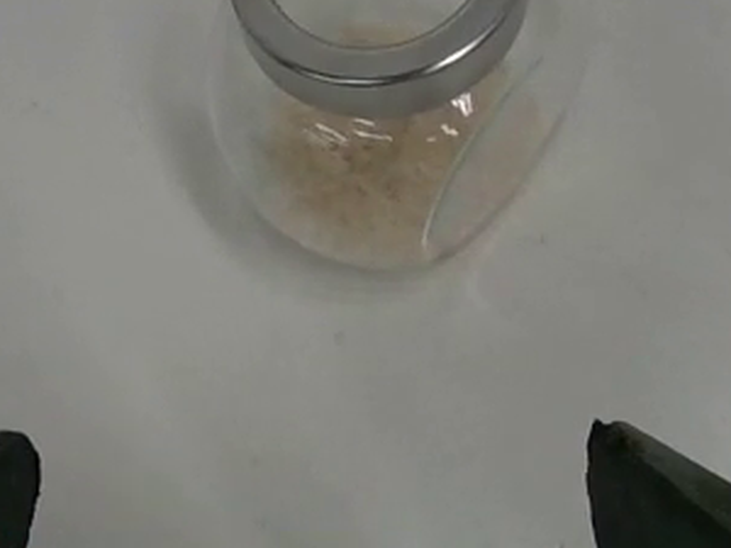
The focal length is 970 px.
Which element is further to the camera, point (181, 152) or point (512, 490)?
point (181, 152)

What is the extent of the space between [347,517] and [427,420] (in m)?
0.037

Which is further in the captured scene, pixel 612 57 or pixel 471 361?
pixel 612 57

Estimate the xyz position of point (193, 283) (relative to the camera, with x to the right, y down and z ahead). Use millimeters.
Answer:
(-55, 3, 307)

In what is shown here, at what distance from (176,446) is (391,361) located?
0.070 metres

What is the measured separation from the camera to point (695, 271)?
0.291m

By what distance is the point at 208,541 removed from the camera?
28.1 centimetres

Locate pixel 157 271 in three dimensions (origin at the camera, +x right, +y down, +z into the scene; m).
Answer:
(-0.067, -0.001, 0.309)

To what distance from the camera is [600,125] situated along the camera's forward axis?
309mm

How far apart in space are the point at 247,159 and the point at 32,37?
0.113 metres

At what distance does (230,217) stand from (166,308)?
0.036 metres

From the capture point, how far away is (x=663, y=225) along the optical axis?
29.6 cm

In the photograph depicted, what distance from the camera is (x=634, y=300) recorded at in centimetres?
29.0

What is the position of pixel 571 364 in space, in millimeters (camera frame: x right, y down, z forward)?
(61, 27, 286)

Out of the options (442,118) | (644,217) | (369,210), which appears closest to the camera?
(442,118)

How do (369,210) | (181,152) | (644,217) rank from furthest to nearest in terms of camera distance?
(181,152), (644,217), (369,210)

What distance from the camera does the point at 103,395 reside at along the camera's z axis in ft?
0.979

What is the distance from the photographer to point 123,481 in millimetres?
290

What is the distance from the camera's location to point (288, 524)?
281 millimetres

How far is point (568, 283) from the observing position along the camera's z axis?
0.294 metres

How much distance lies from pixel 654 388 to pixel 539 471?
42 mm

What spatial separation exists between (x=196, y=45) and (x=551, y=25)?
4.72 inches

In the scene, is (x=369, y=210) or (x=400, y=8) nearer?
(x=369, y=210)
